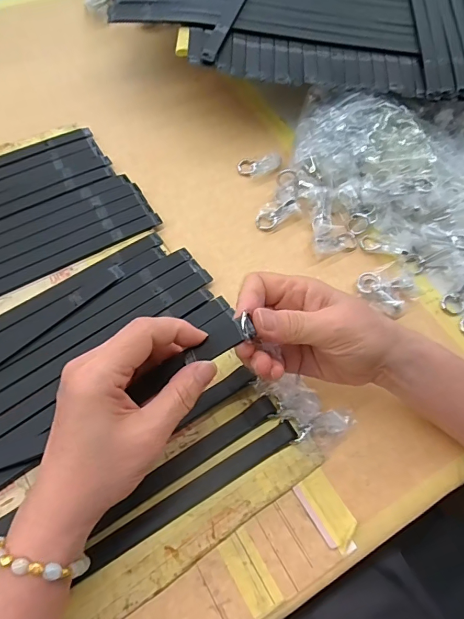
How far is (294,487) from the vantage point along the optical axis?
0.31 meters

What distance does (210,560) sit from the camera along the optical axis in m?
0.29

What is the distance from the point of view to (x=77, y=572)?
22.7 cm

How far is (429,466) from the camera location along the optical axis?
324 millimetres

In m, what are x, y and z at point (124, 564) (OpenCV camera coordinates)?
(-0.074, 0.177, 0.279)

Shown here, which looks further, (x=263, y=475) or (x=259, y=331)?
(x=263, y=475)

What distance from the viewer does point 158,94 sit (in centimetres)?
51.3

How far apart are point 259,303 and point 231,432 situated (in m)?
0.11

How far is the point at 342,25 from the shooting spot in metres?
0.49

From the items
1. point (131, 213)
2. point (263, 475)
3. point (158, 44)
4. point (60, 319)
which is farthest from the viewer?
point (158, 44)

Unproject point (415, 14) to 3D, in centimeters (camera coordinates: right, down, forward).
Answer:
(22.2, -35.7, 49.7)

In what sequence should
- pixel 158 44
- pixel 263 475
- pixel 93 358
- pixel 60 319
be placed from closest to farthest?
1. pixel 93 358
2. pixel 263 475
3. pixel 60 319
4. pixel 158 44

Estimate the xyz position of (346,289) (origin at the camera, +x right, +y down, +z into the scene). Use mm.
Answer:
(115, -20, 407)

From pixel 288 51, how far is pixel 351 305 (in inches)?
13.01

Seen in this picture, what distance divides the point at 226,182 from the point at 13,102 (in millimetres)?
289

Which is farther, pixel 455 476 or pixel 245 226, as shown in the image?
pixel 245 226

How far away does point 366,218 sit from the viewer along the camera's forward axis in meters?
0.43

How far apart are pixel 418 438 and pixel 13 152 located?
0.49m

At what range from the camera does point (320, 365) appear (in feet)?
1.03

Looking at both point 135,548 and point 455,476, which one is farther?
point 455,476

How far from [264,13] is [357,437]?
0.48 metres

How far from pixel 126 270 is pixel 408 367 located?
0.26 meters

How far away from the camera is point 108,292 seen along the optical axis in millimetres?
371
